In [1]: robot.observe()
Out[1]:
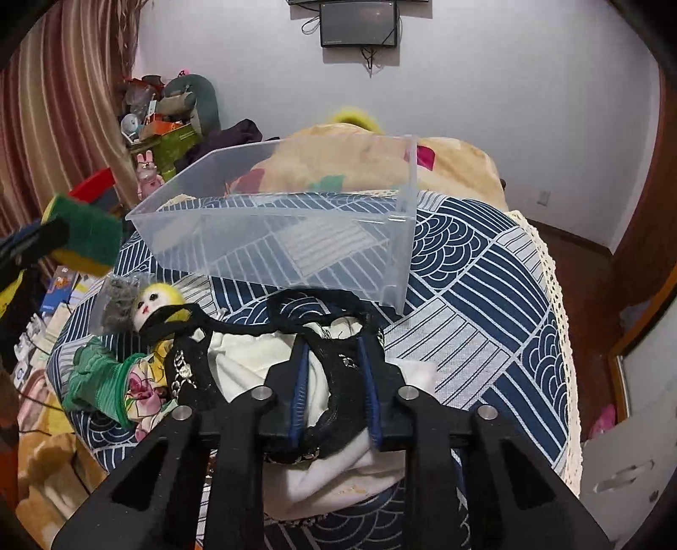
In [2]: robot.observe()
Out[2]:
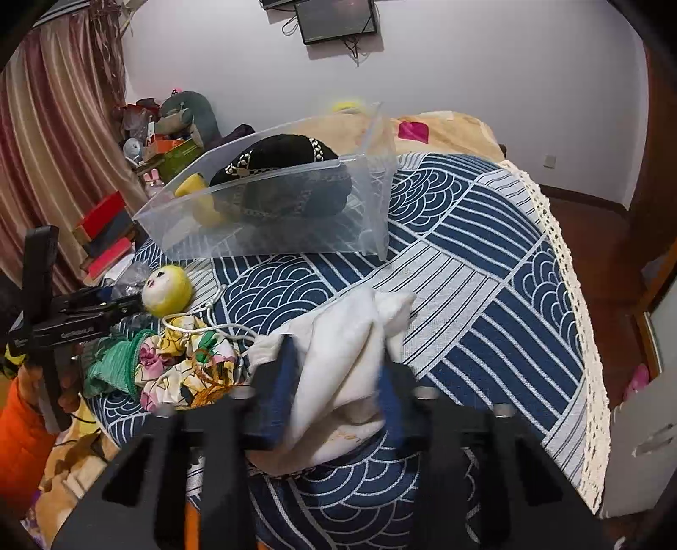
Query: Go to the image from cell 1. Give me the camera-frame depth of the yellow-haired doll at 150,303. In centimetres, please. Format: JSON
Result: {"estimate_cm": 16.0}
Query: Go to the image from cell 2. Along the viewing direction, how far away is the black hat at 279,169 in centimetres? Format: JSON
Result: {"estimate_cm": 14.5}
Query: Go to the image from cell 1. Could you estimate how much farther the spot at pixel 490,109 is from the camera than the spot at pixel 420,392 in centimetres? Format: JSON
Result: {"estimate_cm": 91.1}
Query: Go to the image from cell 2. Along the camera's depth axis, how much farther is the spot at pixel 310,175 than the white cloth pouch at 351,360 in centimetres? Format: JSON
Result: {"estimate_cm": 3.8}
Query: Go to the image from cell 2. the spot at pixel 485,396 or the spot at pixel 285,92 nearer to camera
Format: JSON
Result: {"estimate": "spot at pixel 485,396"}
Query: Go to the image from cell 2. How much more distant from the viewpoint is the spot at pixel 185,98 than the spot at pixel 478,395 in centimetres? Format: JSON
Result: {"estimate_cm": 113.8}
